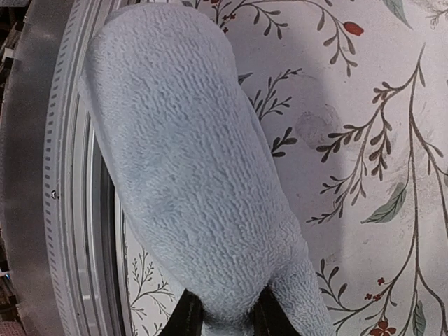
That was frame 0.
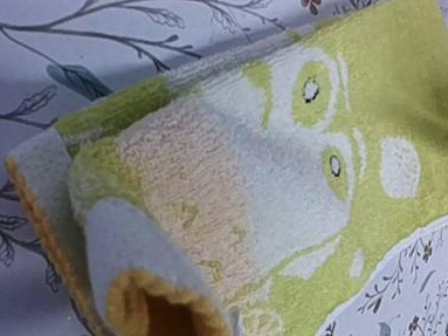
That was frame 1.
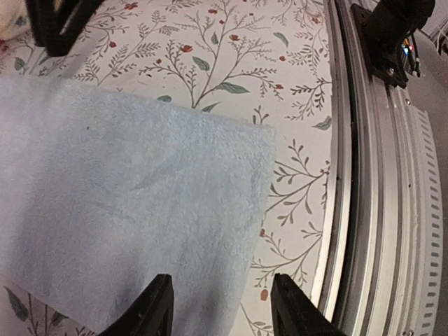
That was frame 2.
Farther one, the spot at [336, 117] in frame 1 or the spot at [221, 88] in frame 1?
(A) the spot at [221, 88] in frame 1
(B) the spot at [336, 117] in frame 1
(B) the spot at [336, 117] in frame 1
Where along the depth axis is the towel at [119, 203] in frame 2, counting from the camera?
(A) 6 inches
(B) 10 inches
(A) 6 inches
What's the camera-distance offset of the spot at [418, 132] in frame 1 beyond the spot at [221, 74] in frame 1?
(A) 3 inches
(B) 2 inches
(A) 3 inches
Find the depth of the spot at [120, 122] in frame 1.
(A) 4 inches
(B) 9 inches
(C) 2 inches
(A) 4 inches
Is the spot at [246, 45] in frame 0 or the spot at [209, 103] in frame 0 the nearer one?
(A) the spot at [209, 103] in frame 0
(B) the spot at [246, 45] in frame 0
(A) the spot at [209, 103] in frame 0
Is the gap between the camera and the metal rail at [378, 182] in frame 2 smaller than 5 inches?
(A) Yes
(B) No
(B) No
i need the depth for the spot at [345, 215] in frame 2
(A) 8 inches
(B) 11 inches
(A) 8 inches
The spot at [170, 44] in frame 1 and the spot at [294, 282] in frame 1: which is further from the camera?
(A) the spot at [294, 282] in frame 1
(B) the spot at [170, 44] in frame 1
(A) the spot at [294, 282] in frame 1
